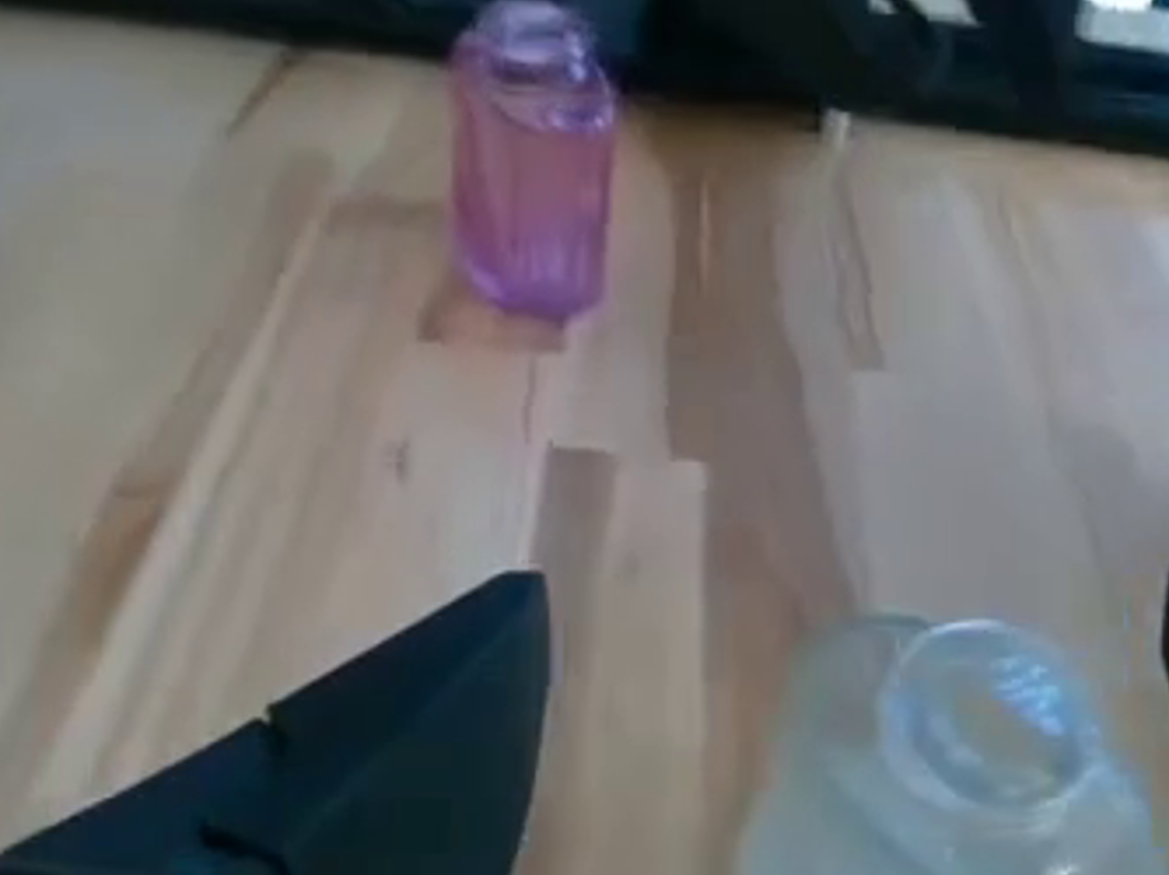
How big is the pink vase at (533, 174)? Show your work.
Real span ≈ 9.3 cm
Endpoints: (533, 1), (533, 313)
Span in the image = 313 - 1 = 312 px
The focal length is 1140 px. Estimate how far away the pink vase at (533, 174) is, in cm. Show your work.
Depth = focal length · real span / span in the image = 1140 · 9.3 / 312 = 34.0 cm
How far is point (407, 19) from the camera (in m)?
0.464
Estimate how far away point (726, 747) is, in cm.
25.3
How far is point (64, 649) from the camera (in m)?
0.246
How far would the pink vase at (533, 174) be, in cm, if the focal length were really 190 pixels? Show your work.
Depth = focal length · real span / span in the image = 190 · 9.3 / 312 = 5.7 cm
